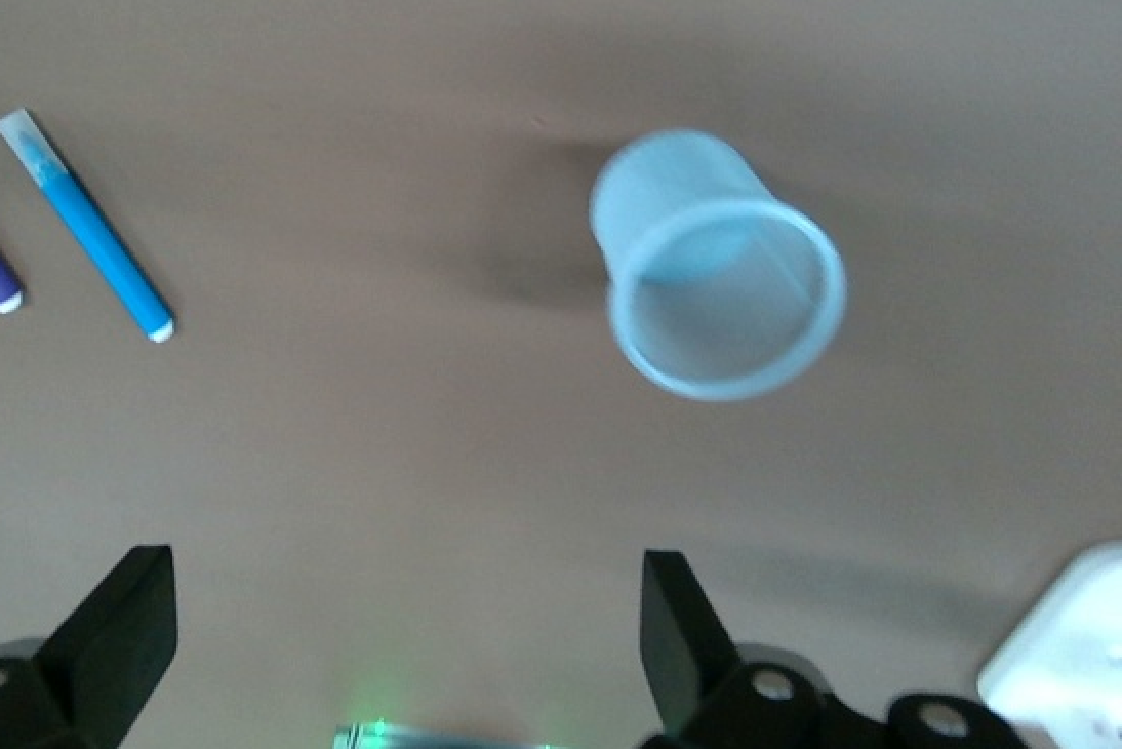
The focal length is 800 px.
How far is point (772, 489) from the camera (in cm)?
48.9
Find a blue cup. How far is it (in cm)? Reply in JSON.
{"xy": [727, 288], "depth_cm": 39.2}
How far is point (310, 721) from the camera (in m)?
0.604
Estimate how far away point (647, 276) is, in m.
0.411
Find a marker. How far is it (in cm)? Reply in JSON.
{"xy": [66, 195], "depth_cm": 38.8}
